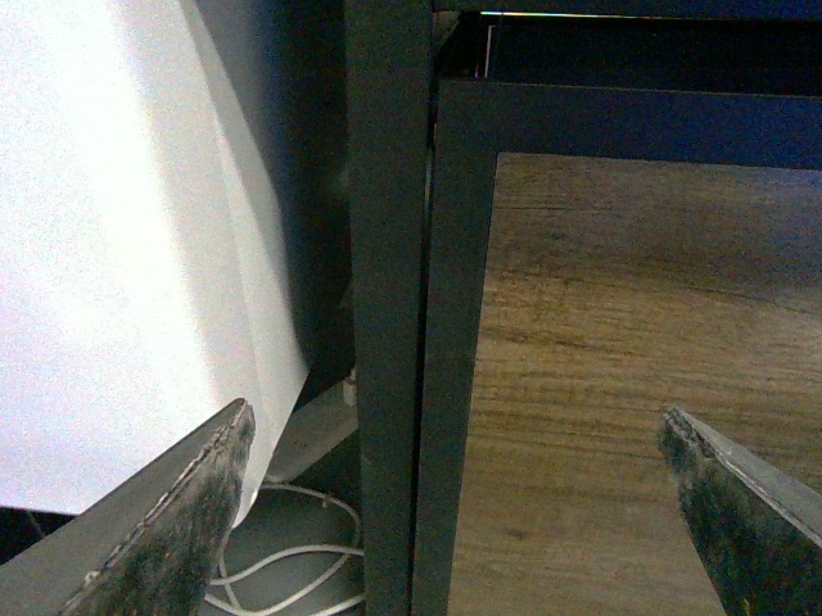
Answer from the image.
Q: Along the approach direction, how far must the gripper still advance to reach the white sheet located at column 117, row 257? (in metres) Reply in plain English.
A: Still 0.090 m.
Q: Is the white sheet located at column 117, row 257 on the left or right of the gripper as seen in the photo? Reply in plain English.
A: Left.
